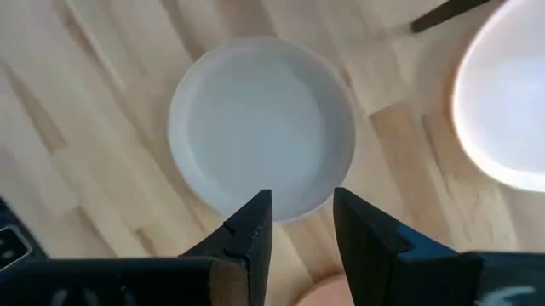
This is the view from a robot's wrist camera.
Q: I'd like to know which is nearer the camera: the black post seen at [443, 13] or the spot at pixel [303, 196].
A: black post seen at [443, 13]
Q: Estimate how far from the lens the plate seen at [261, 127] is. Answer in cm. Leave out the unit.
A: 28.9
Q: Can you tell if the spot at pixel [504, 98] is closer to the camera than the spot at pixel [355, 198]? True or false?
A: False
Q: From the plate seen at [261, 127], how far is the spot at pixel [355, 198] in cm? Leave out the unit.
A: 20.3
Q: Distance from camera: which is greater, the spot at pixel [430, 212] or the spot at pixel [412, 50]?
A: spot at pixel [430, 212]
Q: what depth is the spot at pixel [239, 35] at
Answer in cm. Leave out the unit.
A: 26.6
Q: What's the range from the camera to the spot at pixel [229, 102] in cm? Leave out the unit.
A: 28.5
